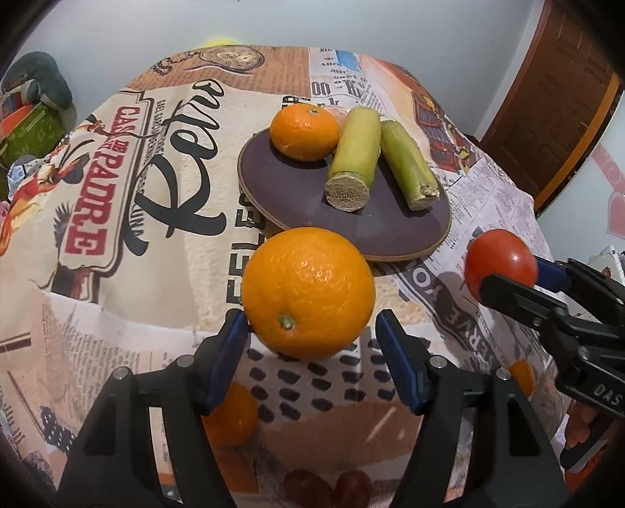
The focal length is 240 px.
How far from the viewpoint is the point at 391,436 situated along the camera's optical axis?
10.2cm

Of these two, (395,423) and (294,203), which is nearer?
(395,423)

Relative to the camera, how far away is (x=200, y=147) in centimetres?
19.7

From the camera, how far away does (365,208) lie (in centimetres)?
19.4

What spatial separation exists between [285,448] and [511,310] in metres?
0.136

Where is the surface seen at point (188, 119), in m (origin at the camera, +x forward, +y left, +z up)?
(0.212, 0.139, 0.148)

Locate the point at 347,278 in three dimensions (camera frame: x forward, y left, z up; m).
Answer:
(0.100, -0.014, -0.011)

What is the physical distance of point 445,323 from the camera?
0.148 m

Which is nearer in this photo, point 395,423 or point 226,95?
point 395,423

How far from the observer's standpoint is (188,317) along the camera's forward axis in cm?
12.9

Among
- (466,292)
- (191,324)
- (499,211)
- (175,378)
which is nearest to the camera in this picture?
(175,378)

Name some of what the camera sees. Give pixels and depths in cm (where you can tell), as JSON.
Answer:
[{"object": "dark plate", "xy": [297, 219], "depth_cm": 16.6}, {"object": "wooden door", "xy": [555, 102]}, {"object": "tomato", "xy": [502, 264], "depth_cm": 9.8}]

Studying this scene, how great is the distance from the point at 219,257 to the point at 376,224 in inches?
4.71

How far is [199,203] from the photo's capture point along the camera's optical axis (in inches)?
6.61

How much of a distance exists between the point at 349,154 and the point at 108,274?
207 mm

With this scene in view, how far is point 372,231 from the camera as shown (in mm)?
180

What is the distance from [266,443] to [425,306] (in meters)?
0.135

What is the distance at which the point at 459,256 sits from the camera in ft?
0.616
